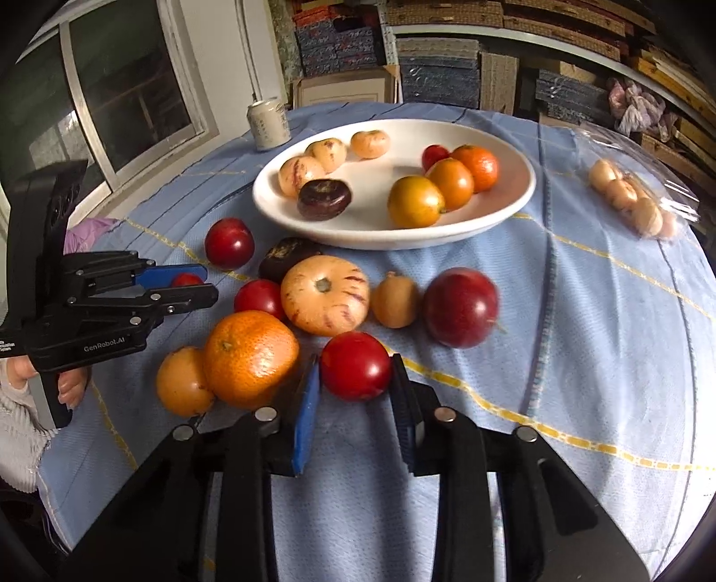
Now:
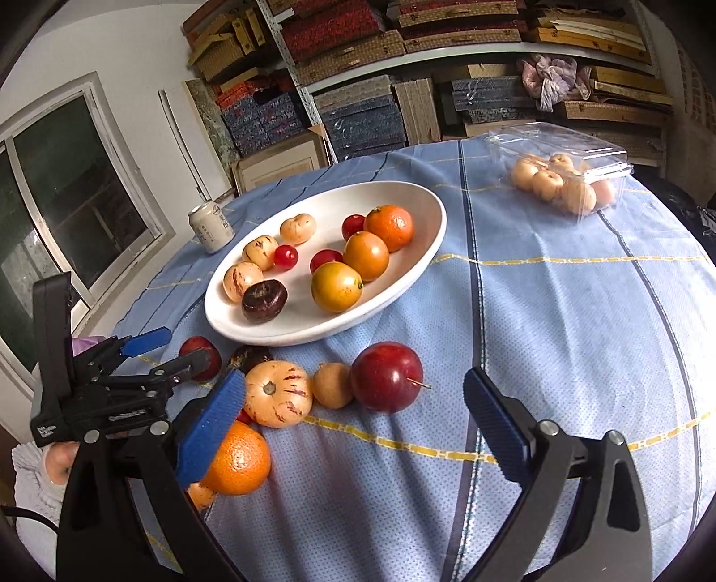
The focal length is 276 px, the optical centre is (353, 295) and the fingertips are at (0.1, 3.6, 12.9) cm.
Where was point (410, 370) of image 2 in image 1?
[492, 306]
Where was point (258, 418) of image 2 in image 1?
[300, 318]
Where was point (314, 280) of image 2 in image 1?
[395, 188]
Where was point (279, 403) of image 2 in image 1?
[332, 304]
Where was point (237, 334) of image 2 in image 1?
[288, 222]
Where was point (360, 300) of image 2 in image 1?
[436, 224]
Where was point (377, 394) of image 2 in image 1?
[459, 319]
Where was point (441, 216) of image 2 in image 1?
[530, 176]
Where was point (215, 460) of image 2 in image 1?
[237, 357]
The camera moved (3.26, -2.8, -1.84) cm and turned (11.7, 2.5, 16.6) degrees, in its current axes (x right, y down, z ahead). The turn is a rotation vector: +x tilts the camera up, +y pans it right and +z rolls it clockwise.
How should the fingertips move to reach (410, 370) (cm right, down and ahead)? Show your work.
Match in image 1: (492, 306)
Lens distortion: too large to triangulate
Depth ≈ 13.5 cm
Right of the camera ≈ 2.9 cm
Down from the camera ≈ 3.8 cm
Offset = (right, down, depth) − fingertips = (2.9, 3.8, 13.5) − (0.1, 3.6, 12.9) = (2.8, 0.2, 0.6) cm
Between the fingers? maybe
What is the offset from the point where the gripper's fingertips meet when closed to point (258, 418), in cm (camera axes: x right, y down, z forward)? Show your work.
Match in image 1: (300, 318)
Lens distortion: too large to triangulate
Depth ≈ 14.4 cm
Right of the camera ≈ -5.6 cm
Down from the camera ≈ 7.3 cm
Offset = (right, down, depth) − fingertips = (-5.6, 7.3, 14.4) − (0.1, 3.6, 12.9) = (-5.7, 3.7, 1.5) cm
Between the fingers? no
